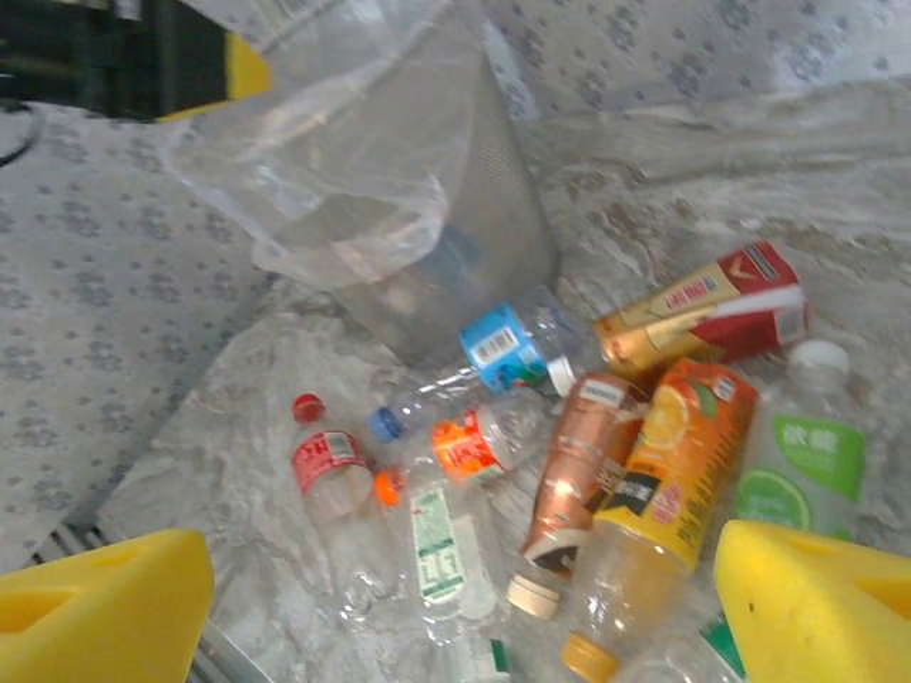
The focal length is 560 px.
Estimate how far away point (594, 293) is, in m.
0.523
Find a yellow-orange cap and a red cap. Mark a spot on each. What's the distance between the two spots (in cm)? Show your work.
Yellow-orange cap: at (387, 484), depth ≈ 45.6 cm
Red cap: at (308, 409), depth ≈ 55.5 cm
Gap in the image plane ≈ 10.5 cm
Depth gap = 55.5 - 45.6 = 9.9 cm
Distance = √(gap in the image plane² + depth gap²) = √(10.5² + 9.9²) = 14.4 cm
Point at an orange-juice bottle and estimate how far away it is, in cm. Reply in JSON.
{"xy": [636, 558], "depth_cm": 31.6}
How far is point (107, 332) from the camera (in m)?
0.715
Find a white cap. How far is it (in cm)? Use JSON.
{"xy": [814, 352], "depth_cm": 35.9}
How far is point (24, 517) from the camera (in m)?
0.677
